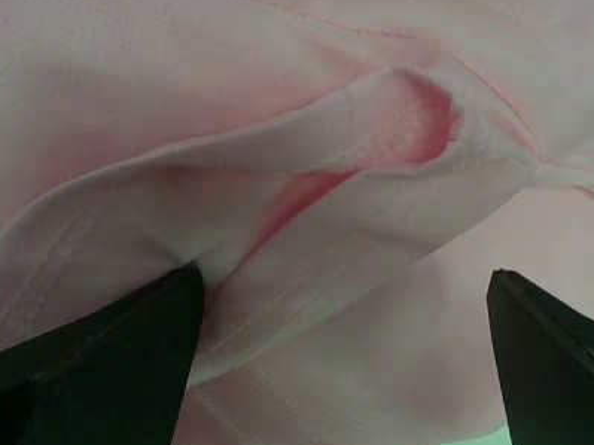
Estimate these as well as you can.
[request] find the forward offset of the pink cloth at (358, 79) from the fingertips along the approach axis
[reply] 0.035 m.
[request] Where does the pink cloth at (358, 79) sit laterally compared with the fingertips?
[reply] 0.004 m to the right.
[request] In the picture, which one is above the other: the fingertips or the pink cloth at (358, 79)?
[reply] The pink cloth at (358, 79).
